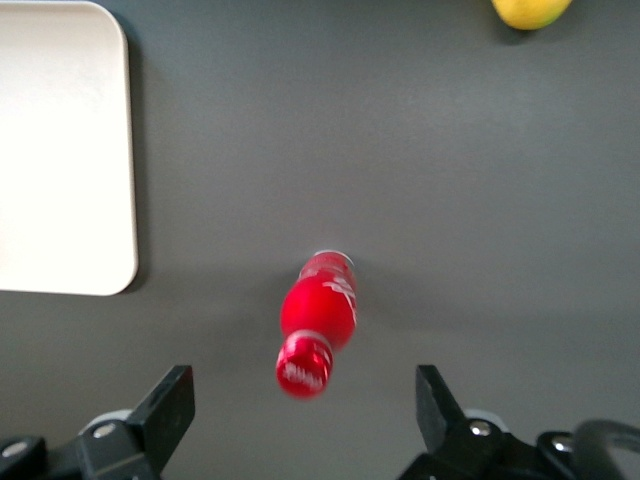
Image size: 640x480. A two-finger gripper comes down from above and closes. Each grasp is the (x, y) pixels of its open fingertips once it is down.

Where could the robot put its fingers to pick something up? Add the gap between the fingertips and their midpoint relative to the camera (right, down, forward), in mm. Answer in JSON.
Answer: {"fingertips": [[266, 326], [354, 343]], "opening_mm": 49, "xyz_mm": [-8, 52, 213]}

